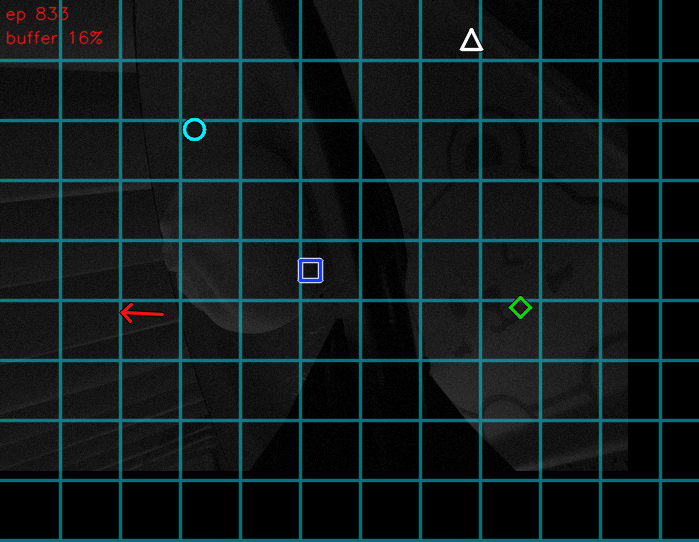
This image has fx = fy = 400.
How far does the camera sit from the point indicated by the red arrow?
approximately 50.5 cm
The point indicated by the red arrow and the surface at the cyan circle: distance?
approximately 39.2 cm
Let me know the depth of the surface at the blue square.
approximately 12.8 cm
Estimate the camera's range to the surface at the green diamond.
approximately 12.6 cm
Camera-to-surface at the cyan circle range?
approximately 19.4 cm
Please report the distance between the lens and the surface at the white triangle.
approximately 12.8 cm
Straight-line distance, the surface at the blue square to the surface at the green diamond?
approximately 6.8 cm
